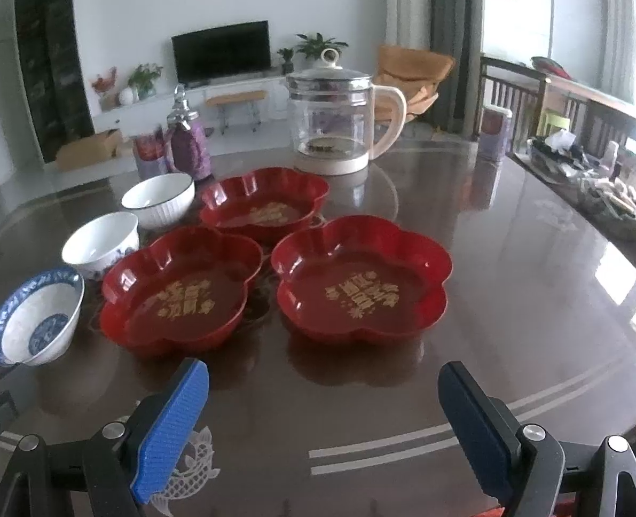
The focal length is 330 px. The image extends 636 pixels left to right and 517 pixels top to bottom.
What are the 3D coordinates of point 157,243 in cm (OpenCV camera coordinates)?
(-19.4, -2.0, 36.7)

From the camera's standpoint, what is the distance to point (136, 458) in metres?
0.059

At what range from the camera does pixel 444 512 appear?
0.165m

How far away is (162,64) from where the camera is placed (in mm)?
2459

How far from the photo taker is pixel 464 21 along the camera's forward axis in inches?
72.98

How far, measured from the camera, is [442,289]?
0.960 feet

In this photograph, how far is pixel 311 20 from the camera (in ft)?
7.937

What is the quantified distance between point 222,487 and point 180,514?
0.135 feet

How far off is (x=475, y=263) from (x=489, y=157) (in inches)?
16.16

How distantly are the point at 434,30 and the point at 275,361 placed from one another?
2949mm

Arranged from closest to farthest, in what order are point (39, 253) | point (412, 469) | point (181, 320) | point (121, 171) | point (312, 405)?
point (412, 469)
point (312, 405)
point (181, 320)
point (39, 253)
point (121, 171)

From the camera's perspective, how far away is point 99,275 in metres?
0.335

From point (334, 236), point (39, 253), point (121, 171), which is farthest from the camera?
point (121, 171)

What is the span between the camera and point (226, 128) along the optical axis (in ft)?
9.005

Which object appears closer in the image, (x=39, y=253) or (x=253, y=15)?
(x=39, y=253)

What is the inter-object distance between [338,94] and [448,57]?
76.39 inches

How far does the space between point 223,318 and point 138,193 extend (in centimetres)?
29.1

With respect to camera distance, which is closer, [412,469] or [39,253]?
[412,469]

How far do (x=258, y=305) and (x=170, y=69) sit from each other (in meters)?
3.131

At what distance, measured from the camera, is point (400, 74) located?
207.9 centimetres

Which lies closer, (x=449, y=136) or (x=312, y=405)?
(x=312, y=405)

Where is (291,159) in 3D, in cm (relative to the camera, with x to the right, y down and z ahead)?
(-5.3, -20.3, 65.3)

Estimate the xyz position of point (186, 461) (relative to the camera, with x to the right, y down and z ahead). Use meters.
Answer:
(-0.102, 0.155, 0.204)
